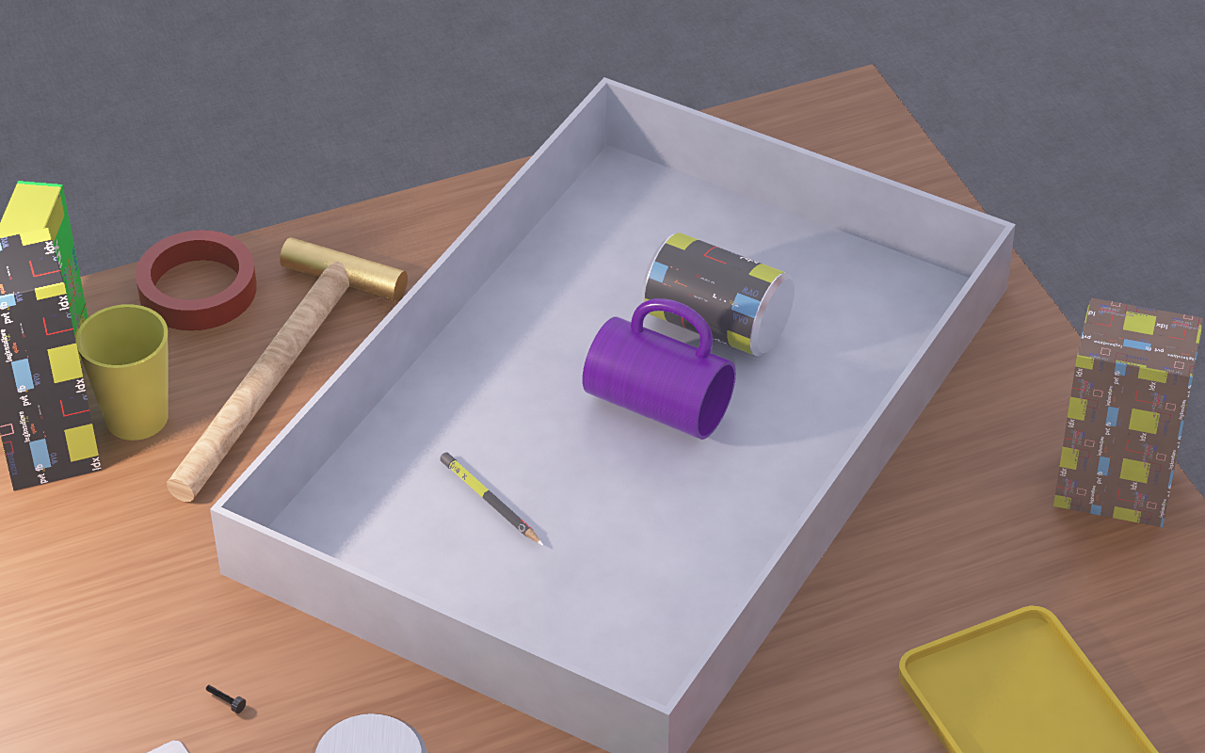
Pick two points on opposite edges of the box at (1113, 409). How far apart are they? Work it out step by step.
Physical span ≈ 8.7 cm
Edge pixels: (1069, 401), (1183, 422)
Span in pixels = sqrt((1183 - 1069)^2 + (422 - 401)^2) = 116 px
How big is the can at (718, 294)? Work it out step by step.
Physical span ≈ 12.5 cm
Edge pixels: (648, 268), (787, 320)
Span in pixels = sqrt((787 - 648)^2 + (320 - 268)^2) = 148 px
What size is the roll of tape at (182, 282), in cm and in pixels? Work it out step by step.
Physical span ≈ 10.0 cm
Edge pixels: (138, 290), (255, 270)
Span in pixels = sqrt((255 - 138)^2 + (290 - 270)^2) = 119 px
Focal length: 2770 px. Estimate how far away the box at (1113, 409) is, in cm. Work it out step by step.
Depth = focal length * physical span / span in pixels = 2770 * 8.7 / 116 = 207.7 cm
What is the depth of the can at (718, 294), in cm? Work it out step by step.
Depth = focal length * physical span / span in pixels = 2770 * 12.5 / 148 = 234.0 cm
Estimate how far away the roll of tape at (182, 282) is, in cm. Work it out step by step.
Depth = focal length * physical span / span in pixels = 2770 * 10.0 / 119 = 232.8 cm
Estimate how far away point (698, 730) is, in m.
2.05
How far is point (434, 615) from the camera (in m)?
2.05
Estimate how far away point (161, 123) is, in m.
3.56
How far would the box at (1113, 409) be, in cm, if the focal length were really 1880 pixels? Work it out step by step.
Depth = focal length * physical span / span in pixels = 1880 * 8.7 / 116 = 141.0 cm
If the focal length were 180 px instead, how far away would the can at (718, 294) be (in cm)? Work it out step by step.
Depth = focal length * physical span / span in pixels = 180 * 12.5 / 148 = 15.2 cm
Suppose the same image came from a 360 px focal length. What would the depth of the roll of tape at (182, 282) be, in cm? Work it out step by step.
Depth = focal length * physical span / span in pixels = 360 * 10.0 / 119 = 30.3 cm
